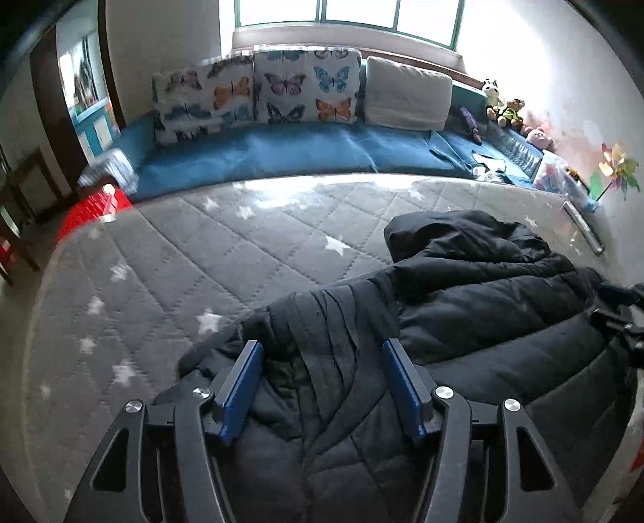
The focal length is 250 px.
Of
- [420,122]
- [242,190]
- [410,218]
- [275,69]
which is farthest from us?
[420,122]

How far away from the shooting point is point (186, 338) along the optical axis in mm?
191

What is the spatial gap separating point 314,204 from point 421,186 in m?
0.174

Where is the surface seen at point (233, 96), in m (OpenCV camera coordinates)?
(-0.513, -1.065, 1.080)

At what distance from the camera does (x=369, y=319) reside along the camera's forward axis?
0.129 m

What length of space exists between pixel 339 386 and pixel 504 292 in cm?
12.5

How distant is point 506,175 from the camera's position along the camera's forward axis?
107.1 cm

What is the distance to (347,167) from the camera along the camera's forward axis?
96.4 centimetres

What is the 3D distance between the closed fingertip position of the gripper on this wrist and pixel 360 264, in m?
0.126

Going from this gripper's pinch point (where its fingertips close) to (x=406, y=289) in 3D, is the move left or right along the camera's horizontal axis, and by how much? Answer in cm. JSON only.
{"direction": "right", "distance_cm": 5.3}

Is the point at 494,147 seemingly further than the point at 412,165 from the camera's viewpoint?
Yes

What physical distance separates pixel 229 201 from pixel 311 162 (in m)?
0.783

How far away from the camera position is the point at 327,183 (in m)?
0.319

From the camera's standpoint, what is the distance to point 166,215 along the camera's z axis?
279 millimetres

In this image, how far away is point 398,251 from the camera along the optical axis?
0.651 feet

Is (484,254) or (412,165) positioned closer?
(484,254)

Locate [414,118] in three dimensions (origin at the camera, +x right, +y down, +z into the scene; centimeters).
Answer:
(61.4, -105.6, 128.4)

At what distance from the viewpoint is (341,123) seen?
4.129ft

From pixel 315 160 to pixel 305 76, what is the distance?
2.189 ft

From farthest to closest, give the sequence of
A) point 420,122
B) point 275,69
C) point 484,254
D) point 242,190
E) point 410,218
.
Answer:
point 420,122
point 275,69
point 242,190
point 410,218
point 484,254

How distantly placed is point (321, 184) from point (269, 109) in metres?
1.265

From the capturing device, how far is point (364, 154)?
1.041 m

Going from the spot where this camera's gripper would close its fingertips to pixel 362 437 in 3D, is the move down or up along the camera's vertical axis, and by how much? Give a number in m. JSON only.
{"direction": "down", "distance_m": 0.035}

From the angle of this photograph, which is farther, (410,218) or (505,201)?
(505,201)

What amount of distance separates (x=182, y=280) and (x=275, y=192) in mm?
164

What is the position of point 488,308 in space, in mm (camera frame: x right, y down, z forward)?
(103, 18, 125)

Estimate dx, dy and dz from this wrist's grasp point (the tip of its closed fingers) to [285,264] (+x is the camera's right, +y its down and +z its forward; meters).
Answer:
(-0.034, -0.048, 0.108)
